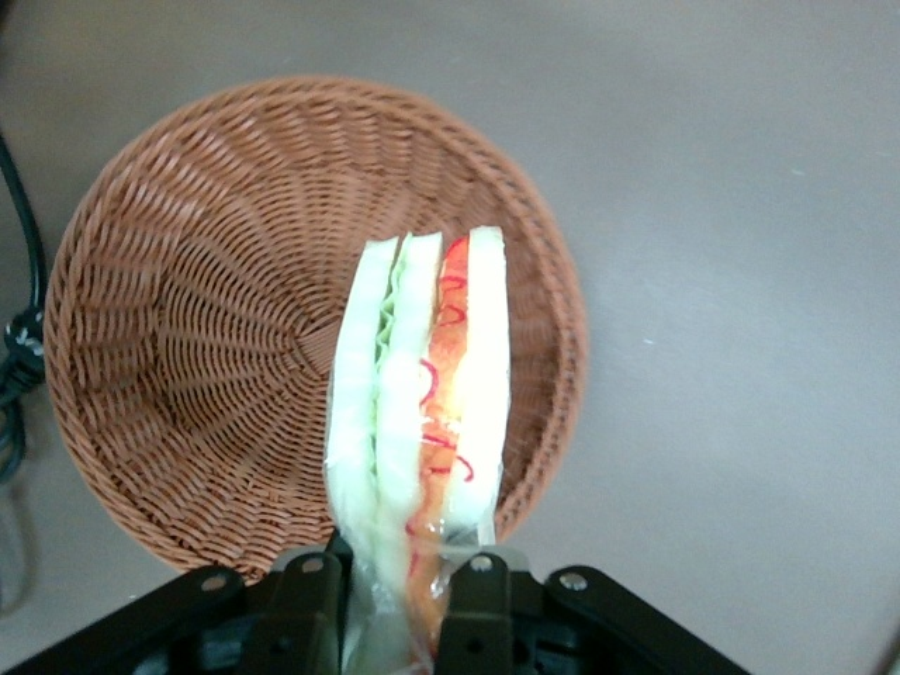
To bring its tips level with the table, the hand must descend 193 mm.
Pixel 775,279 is 0 mm above the table.
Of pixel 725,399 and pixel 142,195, pixel 142,195 is higher.
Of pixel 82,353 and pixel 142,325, pixel 82,353 is higher.
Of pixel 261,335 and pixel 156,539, pixel 156,539 is higher.
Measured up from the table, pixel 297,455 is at 16 mm.
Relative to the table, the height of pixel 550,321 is 53 mm.
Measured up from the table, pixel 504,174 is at 58 mm.
